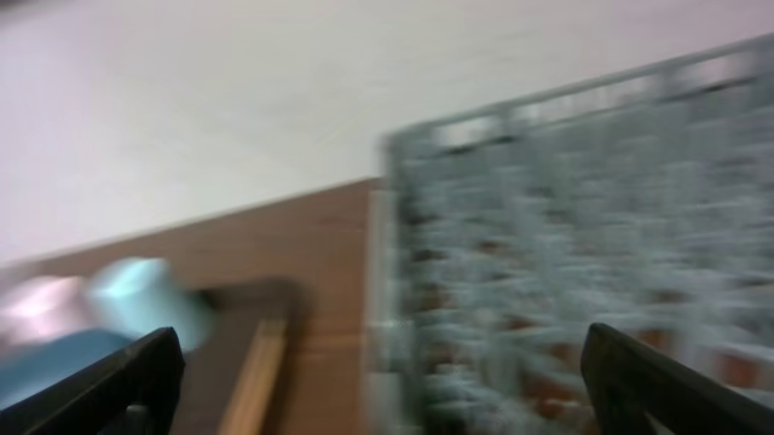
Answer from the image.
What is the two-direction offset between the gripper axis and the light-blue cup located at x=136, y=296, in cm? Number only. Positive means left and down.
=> (22.3, 13.9)
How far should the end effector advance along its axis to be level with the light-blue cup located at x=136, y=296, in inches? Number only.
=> 8.4
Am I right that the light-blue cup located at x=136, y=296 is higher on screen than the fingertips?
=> yes
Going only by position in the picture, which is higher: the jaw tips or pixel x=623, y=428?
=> the jaw tips
